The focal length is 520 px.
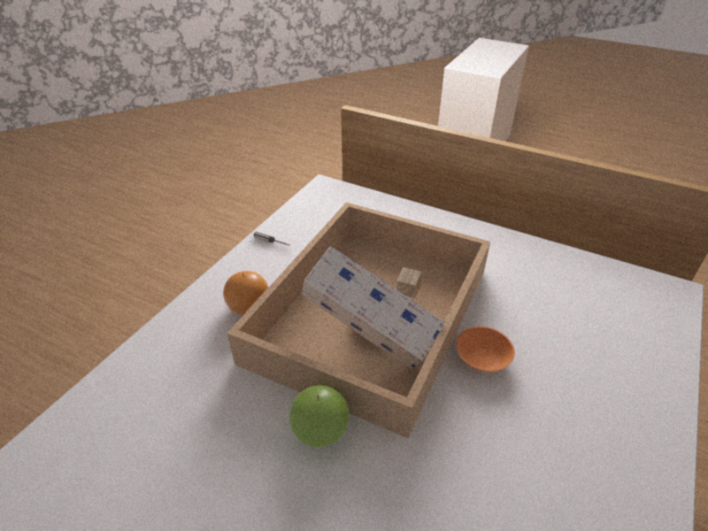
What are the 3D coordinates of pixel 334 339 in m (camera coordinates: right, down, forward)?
(-0.032, 0.124, 0.870)

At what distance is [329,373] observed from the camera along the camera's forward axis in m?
0.726

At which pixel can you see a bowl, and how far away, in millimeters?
(485, 349), 853 millimeters

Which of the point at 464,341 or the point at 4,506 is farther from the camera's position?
the point at 464,341

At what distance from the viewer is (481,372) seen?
2.697 ft

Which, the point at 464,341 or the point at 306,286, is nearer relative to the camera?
the point at 306,286

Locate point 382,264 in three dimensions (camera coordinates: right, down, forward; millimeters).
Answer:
(57, -3, 1019)

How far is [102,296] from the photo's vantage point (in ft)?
6.586

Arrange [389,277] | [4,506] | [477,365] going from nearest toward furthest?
1. [4,506]
2. [477,365]
3. [389,277]

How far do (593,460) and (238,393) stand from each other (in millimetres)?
516

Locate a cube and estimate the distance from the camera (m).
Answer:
(409, 282), 0.879 m

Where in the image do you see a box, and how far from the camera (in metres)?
(372, 308), 0.782 metres

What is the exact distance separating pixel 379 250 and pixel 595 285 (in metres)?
0.416

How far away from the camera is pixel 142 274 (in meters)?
2.106

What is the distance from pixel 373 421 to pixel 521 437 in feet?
0.690

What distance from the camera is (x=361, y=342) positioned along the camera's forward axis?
34.03 inches

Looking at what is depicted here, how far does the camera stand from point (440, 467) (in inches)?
27.54

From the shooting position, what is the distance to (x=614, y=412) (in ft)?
2.510

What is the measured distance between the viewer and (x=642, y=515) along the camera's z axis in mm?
651

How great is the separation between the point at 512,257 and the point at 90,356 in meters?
1.471
